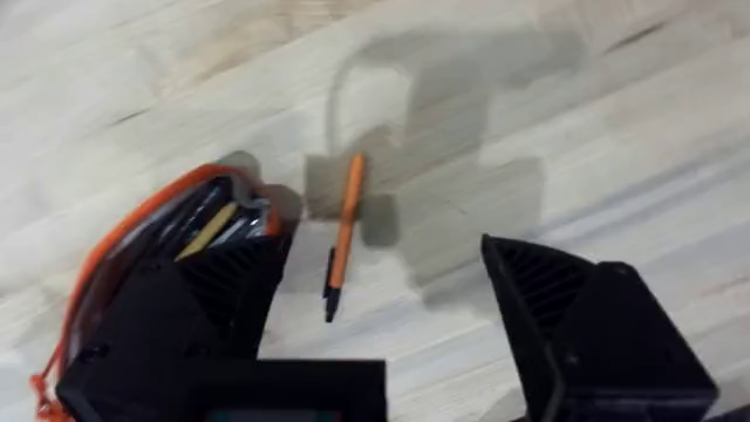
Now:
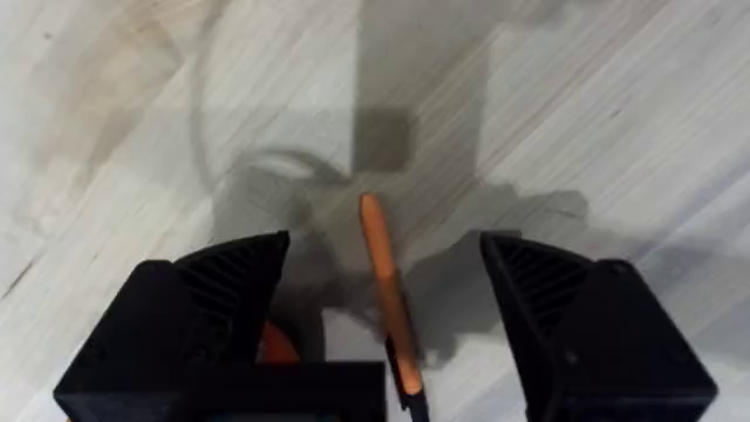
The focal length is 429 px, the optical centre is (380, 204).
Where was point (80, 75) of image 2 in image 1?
[233, 21]
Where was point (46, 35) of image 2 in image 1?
out of view
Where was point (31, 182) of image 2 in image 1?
[170, 65]
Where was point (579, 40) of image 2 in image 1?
[501, 119]
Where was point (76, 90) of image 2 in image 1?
[226, 28]
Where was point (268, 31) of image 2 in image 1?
[346, 45]
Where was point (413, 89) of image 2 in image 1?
[408, 107]
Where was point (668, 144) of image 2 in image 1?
[528, 194]
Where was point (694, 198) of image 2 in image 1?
[533, 230]
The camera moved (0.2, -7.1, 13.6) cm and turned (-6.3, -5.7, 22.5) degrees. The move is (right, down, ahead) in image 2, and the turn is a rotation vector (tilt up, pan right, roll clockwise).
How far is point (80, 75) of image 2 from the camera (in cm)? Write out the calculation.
In image 1: (233, 21)
Lens distortion: small
Corrected for the turn = (233, 21) rotated by (6.3, 5.7, -22.5) degrees = (205, 36)
Shift in x = 205 - 80 = 125 px
Pixels from centre = 205 - 380 = -175 px
Depth = (focal length × move right - pixels from centre × move ahead) / shift = (429 × 0.2 - (-175) × 13.6) / 125 = (85.8 - (-2380)) / 125 = 2465.8 / 125 = 19.7 cm
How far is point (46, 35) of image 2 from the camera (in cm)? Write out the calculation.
In image 1: out of view, so can't triangulate
Depth ≈ 19.2 cm
